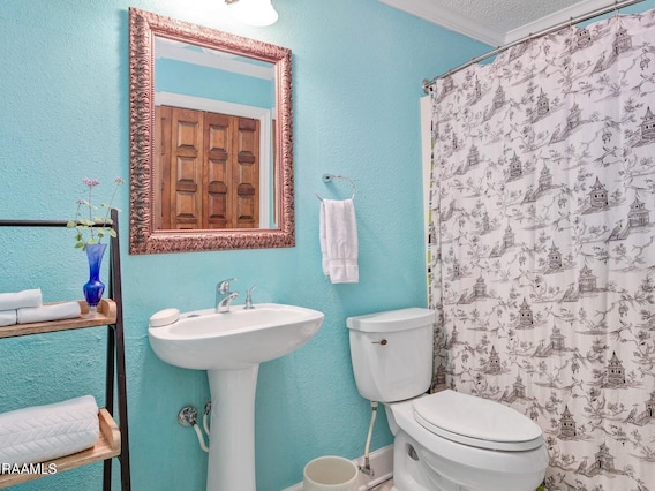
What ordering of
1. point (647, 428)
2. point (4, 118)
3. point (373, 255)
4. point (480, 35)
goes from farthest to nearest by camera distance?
1. point (480, 35)
2. point (373, 255)
3. point (647, 428)
4. point (4, 118)

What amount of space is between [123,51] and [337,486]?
5.66ft

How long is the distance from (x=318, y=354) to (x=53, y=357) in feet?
3.29

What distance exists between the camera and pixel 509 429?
1466 millimetres

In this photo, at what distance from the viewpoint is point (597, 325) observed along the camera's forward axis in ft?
5.07

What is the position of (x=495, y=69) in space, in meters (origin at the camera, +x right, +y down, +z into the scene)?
(0.76, -0.80, 1.86)

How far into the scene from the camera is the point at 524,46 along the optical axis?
1766 mm

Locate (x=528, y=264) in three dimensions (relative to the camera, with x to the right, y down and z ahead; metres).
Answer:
(0.86, 0.08, 1.75)

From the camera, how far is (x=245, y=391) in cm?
142

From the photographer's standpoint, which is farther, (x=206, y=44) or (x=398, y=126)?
(x=398, y=126)

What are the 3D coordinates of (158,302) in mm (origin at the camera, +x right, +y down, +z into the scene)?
(-599, 203, 1447)

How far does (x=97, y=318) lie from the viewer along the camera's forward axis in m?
1.04

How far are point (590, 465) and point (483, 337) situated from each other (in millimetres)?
608

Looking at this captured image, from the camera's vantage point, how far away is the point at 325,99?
186 cm

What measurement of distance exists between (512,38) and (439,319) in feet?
6.04

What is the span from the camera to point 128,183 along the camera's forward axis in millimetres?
1394

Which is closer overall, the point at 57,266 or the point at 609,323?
the point at 57,266

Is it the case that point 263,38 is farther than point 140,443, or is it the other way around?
point 263,38

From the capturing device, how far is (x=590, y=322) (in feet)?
5.12

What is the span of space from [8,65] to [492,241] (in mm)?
1906

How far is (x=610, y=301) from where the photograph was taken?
151 cm

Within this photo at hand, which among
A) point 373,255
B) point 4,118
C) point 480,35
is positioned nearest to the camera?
point 4,118

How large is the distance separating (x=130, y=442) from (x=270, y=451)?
56 cm
